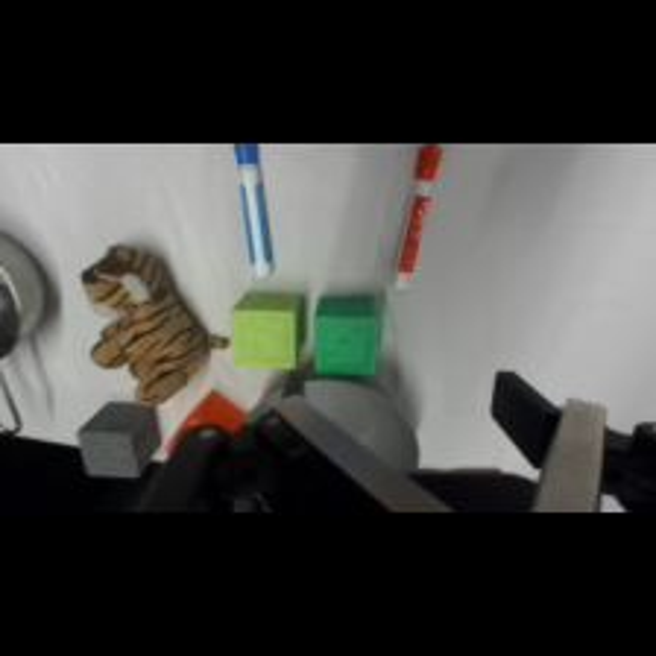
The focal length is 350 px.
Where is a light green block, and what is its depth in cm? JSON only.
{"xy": [267, 329], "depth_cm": 30.2}
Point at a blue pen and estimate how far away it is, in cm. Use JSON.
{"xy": [259, 238], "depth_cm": 30.7}
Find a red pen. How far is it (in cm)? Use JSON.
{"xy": [429, 159], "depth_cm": 28.1}
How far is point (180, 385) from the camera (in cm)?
31.9
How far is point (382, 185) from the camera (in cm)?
30.5
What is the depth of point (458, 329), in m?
0.350
